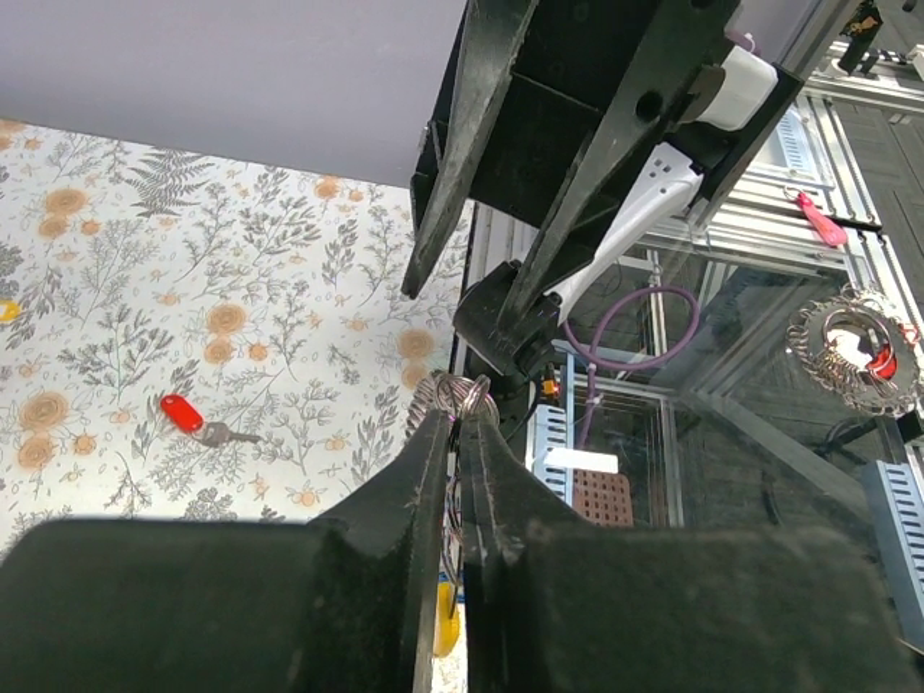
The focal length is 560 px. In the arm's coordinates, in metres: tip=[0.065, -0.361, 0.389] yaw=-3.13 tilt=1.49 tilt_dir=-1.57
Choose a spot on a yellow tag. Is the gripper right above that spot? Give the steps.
Yellow tag: pixel (448, 624)
Where the gripper would land: (394, 641)
Gap right in the image ≈ 0.042 m
Gap up in the image ≈ 0.013 m
Image right, in the arm's axes = (cos(yaw), sin(yaw)) = (cos(-3.13), sin(-3.13)) = (-1.000, -0.012)
Image up, in the arm's axes = (-sin(yaw), cos(yaw)) = (0.012, -1.000)
Move = gap right · image right + gap up · image up = 0.042 · (-1.000, -0.012) + 0.013 · (0.012, -1.000) = (-0.042, -0.014) m
New position = tip + move = (0.065, -0.361) + (-0.042, -0.014) = (0.023, -0.375) m
Distance to move = √((-0.042)² + (-0.014)²) = 0.044 m
Lined up (within 0.02 m)? 0.044 ≥ 0.02, so no
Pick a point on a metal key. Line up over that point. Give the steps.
Metal key: pixel (217, 433)
Where the gripper would land: (394, 641)
Gap right in the image ≈ -0.178 m
Gap up in the image ≈ 0.172 m
Image right, in the arm's axes = (cos(yaw), sin(yaw)) = (cos(-3.13), sin(-3.13)) = (-1.000, -0.012)
Image up, in the arm's axes = (-sin(yaw), cos(yaw)) = (0.012, -1.000)
Move = gap right · image right + gap up · image up = -0.178 · (-1.000, -0.012) + 0.172 · (0.012, -1.000) = (0.180, -0.170) m
New position = tip + move = (0.065, -0.361) + (0.180, -0.170) = (0.245, -0.531) m
Distance to move = √(0.180² + (-0.170)²) = 0.248 m
Lined up already (within 0.02 m)? 0.248 ≥ 0.02, so no
